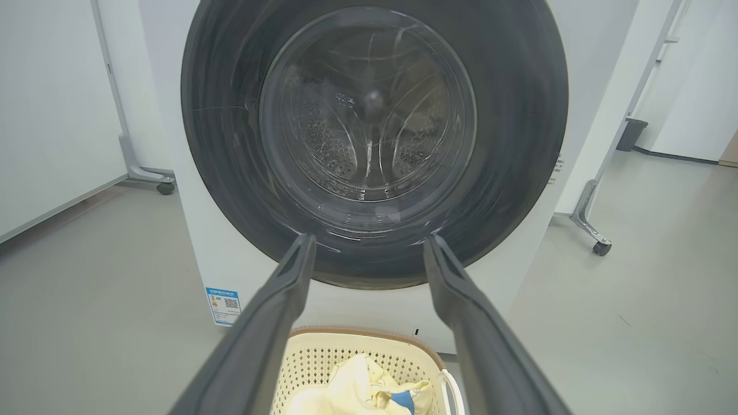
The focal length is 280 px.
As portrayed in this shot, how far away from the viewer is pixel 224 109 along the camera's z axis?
0.356 meters

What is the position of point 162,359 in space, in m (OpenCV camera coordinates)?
(-0.393, 0.307, 0.533)

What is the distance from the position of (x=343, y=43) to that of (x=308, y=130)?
5.01 inches

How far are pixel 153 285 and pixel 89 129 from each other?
61.4 centimetres

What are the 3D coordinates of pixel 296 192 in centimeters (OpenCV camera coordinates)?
(-10.9, -1.2, 43.5)

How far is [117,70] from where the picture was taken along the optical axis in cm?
92.7

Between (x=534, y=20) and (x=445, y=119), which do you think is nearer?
(x=534, y=20)

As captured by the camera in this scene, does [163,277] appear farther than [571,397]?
Yes

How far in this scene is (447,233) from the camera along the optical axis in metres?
0.401

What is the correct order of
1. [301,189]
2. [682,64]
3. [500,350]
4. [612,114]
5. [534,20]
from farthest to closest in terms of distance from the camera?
1. [682,64]
2. [612,114]
3. [301,189]
4. [534,20]
5. [500,350]

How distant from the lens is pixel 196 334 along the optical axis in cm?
59.0

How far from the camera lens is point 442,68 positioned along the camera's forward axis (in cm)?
34.3

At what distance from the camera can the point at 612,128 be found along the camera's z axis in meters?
0.962

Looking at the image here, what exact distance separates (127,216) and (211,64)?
90.4 centimetres

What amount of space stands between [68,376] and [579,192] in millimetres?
1516

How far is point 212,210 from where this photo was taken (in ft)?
1.446

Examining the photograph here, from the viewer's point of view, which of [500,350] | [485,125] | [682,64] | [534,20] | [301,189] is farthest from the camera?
[682,64]

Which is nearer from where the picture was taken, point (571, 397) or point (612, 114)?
point (571, 397)

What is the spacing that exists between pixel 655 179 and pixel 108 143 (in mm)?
3031

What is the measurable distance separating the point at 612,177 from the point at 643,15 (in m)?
1.383

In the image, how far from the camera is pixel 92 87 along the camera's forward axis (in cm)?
87.7

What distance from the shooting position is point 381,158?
0.437m

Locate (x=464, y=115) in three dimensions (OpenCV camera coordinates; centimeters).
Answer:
(12.3, -10.8, 36.4)
